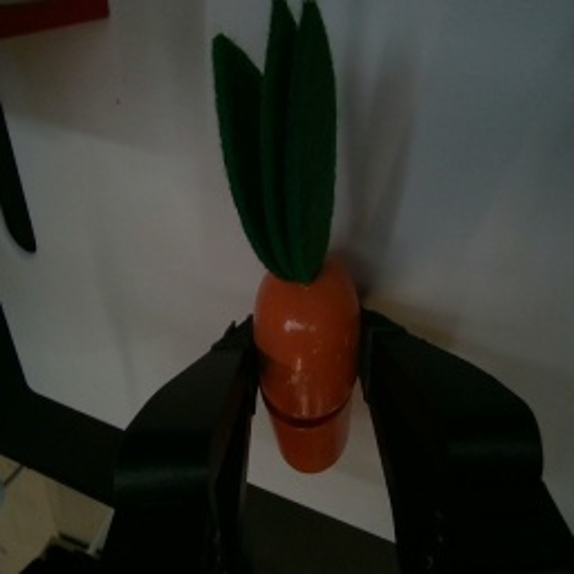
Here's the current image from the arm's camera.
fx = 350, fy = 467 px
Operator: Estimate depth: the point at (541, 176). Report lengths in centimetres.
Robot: ~12.4cm
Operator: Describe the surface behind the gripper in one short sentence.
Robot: It is a plain, pale surface in dim light, with a dark border along its lower left.
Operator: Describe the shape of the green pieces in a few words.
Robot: long, flat and leaf-shaped
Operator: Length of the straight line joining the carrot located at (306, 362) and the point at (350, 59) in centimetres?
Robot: ~8.4cm
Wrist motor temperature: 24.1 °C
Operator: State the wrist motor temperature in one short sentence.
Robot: The wrist motor temperature is 24.1 °C.
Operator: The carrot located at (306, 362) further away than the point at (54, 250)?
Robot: Nope
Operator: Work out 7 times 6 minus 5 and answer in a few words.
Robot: thirty-seven
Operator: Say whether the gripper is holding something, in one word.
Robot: Yes
